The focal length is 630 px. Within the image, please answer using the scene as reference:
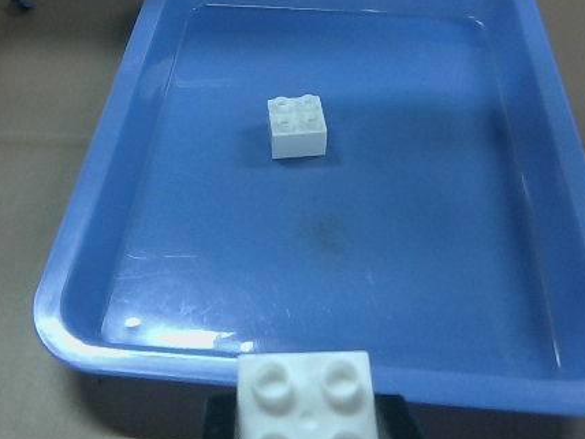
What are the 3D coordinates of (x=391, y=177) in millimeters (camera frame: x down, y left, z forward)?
(-25, -57, 369)

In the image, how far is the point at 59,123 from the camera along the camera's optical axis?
39.4 cm

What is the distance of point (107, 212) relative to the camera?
1.071 ft

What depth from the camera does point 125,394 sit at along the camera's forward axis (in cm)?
28.3

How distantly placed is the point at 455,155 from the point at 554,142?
5.6cm

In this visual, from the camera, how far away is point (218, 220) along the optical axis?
0.35 metres

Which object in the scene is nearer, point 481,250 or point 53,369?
point 53,369

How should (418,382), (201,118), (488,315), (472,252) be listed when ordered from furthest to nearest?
(201,118) → (472,252) → (488,315) → (418,382)

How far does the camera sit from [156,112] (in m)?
0.40

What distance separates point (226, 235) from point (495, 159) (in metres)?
0.17

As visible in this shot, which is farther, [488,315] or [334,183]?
[334,183]

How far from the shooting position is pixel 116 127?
34.9 cm

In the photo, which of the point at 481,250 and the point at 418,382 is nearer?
the point at 418,382

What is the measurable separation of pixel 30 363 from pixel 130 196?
0.342 feet

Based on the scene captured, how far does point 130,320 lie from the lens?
0.30 m

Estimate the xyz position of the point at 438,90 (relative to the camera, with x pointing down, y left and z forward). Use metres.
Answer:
(-0.085, -0.096, 0.418)

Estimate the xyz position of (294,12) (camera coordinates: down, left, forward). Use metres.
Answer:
(-0.155, -0.002, 0.472)

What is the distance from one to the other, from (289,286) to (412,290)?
6.1cm

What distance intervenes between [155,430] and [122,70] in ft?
0.71

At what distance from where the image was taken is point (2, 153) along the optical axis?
1.235ft

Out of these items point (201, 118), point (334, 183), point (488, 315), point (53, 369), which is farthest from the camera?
point (201, 118)

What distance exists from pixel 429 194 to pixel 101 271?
0.18 metres

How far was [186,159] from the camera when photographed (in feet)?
1.23
